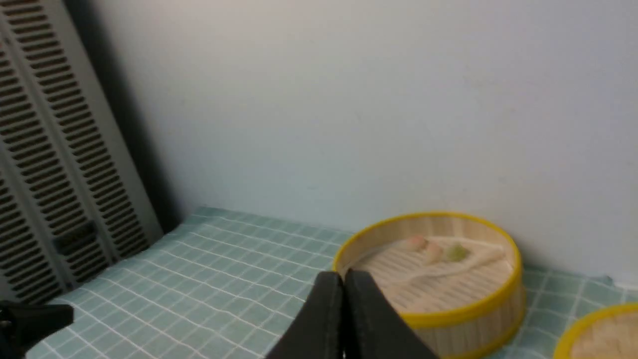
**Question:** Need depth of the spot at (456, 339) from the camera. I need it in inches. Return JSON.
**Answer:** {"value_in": 20.9}

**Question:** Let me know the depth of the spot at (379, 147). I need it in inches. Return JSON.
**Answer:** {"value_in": 30.1}

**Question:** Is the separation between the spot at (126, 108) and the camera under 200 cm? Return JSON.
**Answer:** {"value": true}

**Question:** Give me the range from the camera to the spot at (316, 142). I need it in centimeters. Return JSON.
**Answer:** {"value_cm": 85.1}

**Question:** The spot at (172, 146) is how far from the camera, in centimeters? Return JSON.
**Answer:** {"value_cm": 117.0}

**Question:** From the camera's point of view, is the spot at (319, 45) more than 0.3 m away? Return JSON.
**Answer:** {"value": true}

